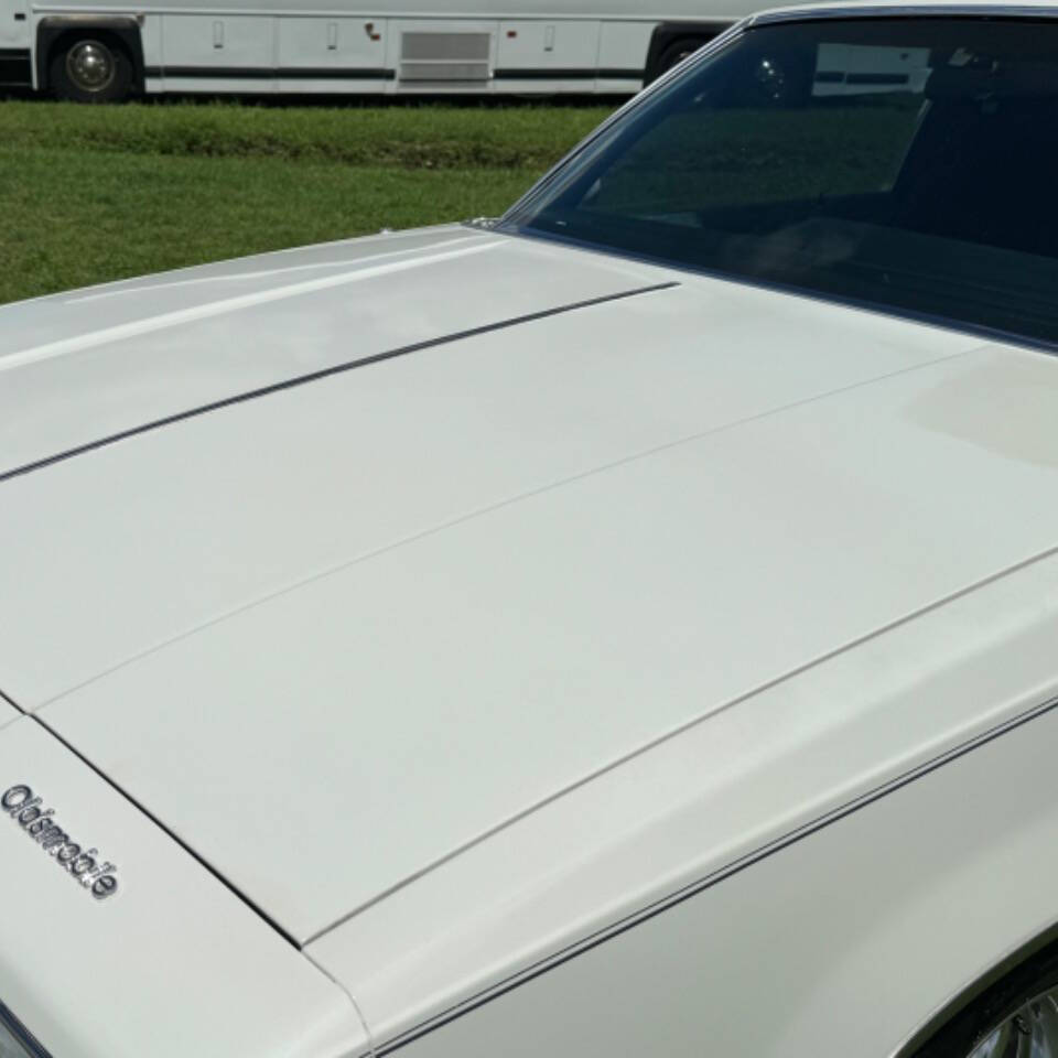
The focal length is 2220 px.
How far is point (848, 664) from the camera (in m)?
1.817
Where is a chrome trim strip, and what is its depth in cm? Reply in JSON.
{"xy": [227, 402], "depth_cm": 226.1}
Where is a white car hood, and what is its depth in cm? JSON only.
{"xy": [125, 362], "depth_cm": 241.2}
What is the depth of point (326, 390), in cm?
227.6
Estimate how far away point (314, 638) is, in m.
1.862
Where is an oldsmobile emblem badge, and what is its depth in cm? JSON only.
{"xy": [60, 842], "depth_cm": 170.9}
